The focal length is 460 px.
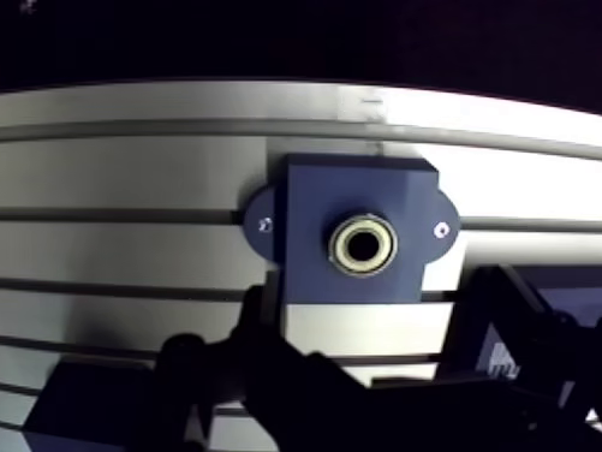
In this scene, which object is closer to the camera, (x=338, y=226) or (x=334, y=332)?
(x=338, y=226)

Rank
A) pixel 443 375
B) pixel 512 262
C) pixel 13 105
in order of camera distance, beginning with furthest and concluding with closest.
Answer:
pixel 443 375 > pixel 512 262 > pixel 13 105

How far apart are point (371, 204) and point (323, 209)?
0.078 feet

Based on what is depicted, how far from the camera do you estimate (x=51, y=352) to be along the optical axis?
28.7 centimetres

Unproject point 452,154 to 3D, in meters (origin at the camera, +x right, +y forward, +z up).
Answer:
(0.083, 0.241, 0.039)

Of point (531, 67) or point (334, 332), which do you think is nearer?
point (531, 67)

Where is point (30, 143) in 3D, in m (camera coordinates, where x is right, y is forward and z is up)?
(-0.155, 0.228, 0.047)

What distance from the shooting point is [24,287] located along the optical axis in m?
0.27

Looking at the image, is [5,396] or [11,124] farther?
[5,396]

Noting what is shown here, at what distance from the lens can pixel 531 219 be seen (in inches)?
10.44

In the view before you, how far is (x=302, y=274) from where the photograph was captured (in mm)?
237

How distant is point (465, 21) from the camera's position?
0.734ft

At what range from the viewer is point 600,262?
27.4cm

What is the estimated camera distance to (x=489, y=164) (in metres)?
0.24

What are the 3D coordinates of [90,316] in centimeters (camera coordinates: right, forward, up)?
(-13.7, 27.4, -5.9)

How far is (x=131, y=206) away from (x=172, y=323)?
81 millimetres

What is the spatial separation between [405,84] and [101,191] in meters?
0.18

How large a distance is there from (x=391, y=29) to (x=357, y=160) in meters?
0.07

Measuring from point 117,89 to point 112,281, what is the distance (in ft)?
0.38

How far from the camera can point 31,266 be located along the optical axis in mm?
257

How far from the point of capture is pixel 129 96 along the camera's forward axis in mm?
222

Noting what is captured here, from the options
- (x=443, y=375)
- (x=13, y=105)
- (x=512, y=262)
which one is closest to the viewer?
(x=13, y=105)

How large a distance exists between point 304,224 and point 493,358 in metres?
0.17
